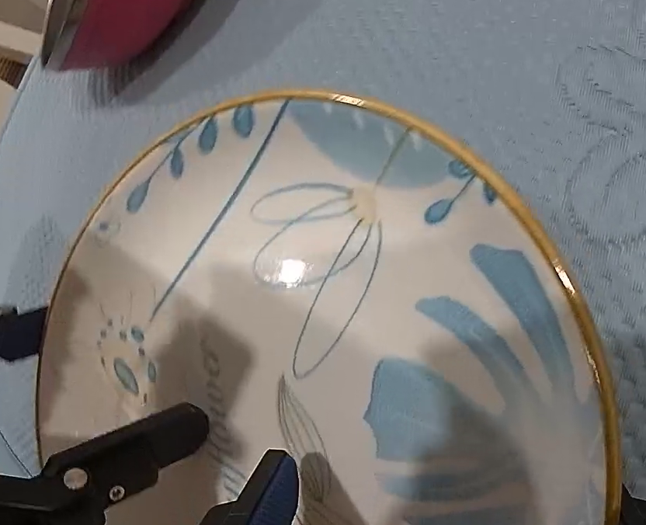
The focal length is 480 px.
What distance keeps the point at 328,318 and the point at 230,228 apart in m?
0.041

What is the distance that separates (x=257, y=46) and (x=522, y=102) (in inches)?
3.69

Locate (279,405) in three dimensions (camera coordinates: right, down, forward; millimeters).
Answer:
(-12, 36, 120)

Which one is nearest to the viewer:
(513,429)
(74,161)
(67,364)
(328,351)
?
(513,429)

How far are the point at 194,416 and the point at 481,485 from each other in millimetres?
81

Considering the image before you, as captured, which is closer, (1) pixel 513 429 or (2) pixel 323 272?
(1) pixel 513 429

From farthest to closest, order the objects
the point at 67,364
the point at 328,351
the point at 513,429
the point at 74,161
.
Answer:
the point at 74,161 > the point at 67,364 > the point at 328,351 > the point at 513,429

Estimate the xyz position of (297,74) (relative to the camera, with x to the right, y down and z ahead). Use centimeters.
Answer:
(-1.0, -5.8, 14.1)

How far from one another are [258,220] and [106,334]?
7.3cm

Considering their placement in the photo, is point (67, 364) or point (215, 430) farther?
point (67, 364)

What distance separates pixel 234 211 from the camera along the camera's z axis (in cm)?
13.4

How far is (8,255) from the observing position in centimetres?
23.9

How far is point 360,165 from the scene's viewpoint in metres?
0.113

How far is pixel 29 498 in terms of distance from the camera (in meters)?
0.084

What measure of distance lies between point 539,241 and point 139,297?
0.402 feet

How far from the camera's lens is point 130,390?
150 millimetres

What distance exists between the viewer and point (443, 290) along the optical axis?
99 mm

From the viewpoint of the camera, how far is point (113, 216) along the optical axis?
6.09 inches

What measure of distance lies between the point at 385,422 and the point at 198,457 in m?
0.063

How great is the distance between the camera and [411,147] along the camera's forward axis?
0.104 meters

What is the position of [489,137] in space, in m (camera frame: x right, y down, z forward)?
(0.038, -0.030, 0.106)

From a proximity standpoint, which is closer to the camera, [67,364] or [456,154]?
[456,154]

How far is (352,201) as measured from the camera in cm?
11.4
